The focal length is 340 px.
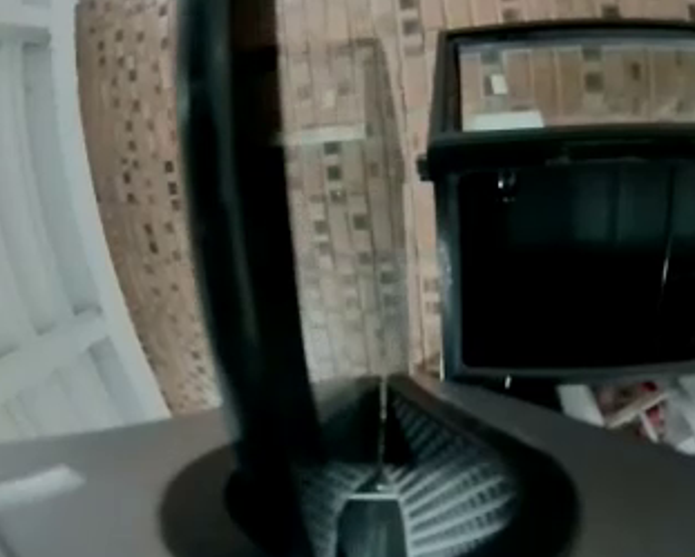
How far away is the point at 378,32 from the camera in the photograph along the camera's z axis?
66.3 cm

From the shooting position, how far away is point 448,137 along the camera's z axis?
1.167ft

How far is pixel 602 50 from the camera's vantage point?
0.426m

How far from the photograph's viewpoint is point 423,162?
39.1cm

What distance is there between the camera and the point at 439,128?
36.9cm

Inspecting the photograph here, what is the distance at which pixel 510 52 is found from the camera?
1.600 ft

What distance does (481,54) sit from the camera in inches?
19.91

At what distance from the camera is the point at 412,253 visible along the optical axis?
87.6cm

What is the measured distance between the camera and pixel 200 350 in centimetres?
135.0
